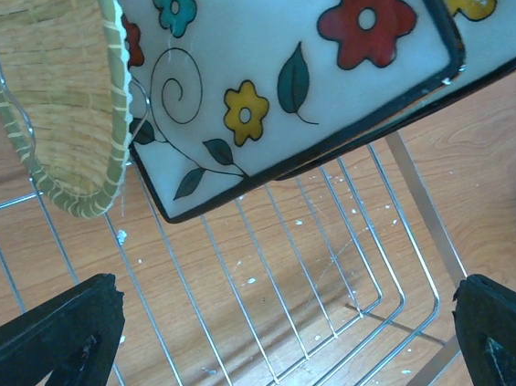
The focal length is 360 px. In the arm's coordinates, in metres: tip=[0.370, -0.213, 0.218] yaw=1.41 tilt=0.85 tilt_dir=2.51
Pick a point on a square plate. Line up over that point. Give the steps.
Square plate: at (269, 57)
Going straight down, the gripper lands at: (166, 285)
Gap right in the picture ≈ 0.015 m
Gap up in the picture ≈ 0.112 m
Picture right, in the arm's axes = (cos(yaw), sin(yaw)) = (cos(1.41), sin(1.41)) = (0.160, 0.987)
Picture up, in the arm's axes = (-sin(yaw), cos(yaw)) = (-0.987, 0.160)
Move = gap right × picture right + gap up × picture up = 0.015 × (0.160, 0.987) + 0.112 × (-0.987, 0.160) = (-0.108, 0.033) m
Goal = tip + move = (0.370, -0.213) + (-0.108, 0.033) = (0.262, -0.180) m
Length of the move = √((-0.108)² + 0.033²) = 0.113 m
Lined up before the move (within 0.02 m)? 0.113 ≥ 0.02, so no
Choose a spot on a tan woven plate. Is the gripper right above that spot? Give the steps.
Tan woven plate: at (52, 14)
Going straight down, the gripper lands at: (166, 285)
Gap right in the picture ≈ -0.087 m
Gap up in the picture ≈ 0.137 m
Picture right, in the arm's axes = (cos(yaw), sin(yaw)) = (cos(1.41), sin(1.41)) = (0.160, 0.987)
Picture up, in the arm's axes = (-sin(yaw), cos(yaw)) = (-0.987, 0.160)
Move = gap right × picture right + gap up × picture up = -0.087 × (0.160, 0.987) + 0.137 × (-0.987, 0.160) = (-0.149, -0.064) m
Goal = tip + move = (0.370, -0.213) + (-0.149, -0.064) = (0.221, -0.277) m
Length of the move = √((-0.149)² + (-0.064)²) = 0.162 m
Lined up (within 0.02 m)? 0.162 ≥ 0.02, so no
